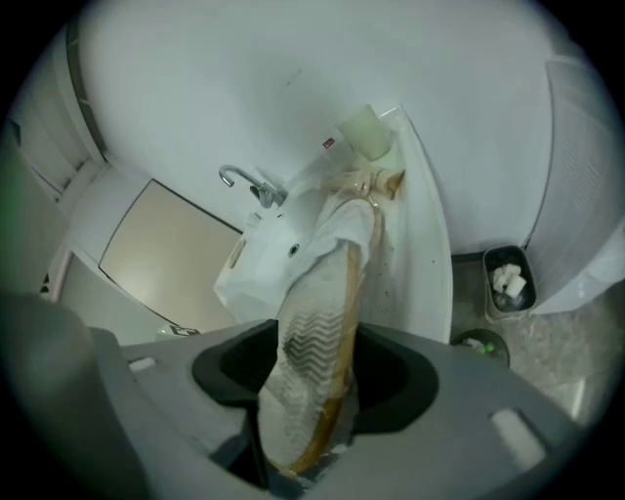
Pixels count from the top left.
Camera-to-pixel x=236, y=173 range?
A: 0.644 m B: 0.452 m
B
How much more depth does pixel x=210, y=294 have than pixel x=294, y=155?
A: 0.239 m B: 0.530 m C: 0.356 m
B
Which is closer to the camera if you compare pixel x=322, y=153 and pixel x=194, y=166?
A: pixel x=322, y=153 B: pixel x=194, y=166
A
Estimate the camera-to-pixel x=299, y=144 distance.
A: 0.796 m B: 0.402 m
B
